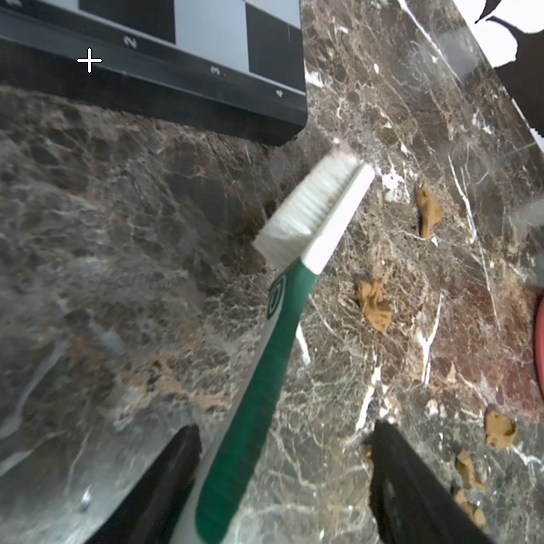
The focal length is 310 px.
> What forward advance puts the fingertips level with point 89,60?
5.7 centimetres
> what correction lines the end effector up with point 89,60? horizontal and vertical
6.4 centimetres left; 9.9 centimetres up
